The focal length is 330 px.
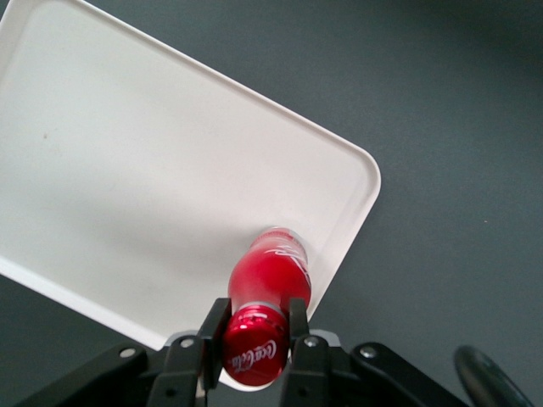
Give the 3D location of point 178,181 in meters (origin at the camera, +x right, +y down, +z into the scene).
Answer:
(-0.091, -0.021, 0.308)

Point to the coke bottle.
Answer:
(270, 273)

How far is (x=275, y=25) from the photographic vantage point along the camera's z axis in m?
0.301

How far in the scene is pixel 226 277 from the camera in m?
0.316

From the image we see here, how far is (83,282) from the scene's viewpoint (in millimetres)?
313

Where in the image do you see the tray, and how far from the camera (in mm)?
(128, 187), 308 mm

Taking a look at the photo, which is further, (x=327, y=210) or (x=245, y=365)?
(x=327, y=210)

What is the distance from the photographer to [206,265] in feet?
1.033

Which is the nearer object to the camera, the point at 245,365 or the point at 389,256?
the point at 245,365

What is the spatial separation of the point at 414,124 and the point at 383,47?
77 millimetres

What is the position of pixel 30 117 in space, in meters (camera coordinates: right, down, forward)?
(-0.227, -0.081, 0.301)

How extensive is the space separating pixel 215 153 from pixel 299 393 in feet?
0.840

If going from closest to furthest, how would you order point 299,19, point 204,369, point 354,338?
point 204,369 → point 299,19 → point 354,338

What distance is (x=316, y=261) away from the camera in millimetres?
317

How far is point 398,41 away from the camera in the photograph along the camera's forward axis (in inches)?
11.98

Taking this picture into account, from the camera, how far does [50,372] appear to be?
0.320 meters

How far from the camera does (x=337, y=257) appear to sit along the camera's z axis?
1.041ft

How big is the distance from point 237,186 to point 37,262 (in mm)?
206

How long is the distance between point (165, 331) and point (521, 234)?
365mm
